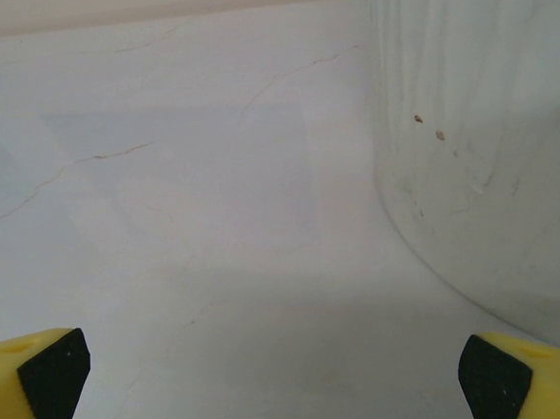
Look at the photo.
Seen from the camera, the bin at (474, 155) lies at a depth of 10.0 centimetres.
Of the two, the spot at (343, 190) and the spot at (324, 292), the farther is the spot at (343, 190).
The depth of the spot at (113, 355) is 17.7 centimetres.
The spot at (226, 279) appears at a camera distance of 19.5 centimetres.
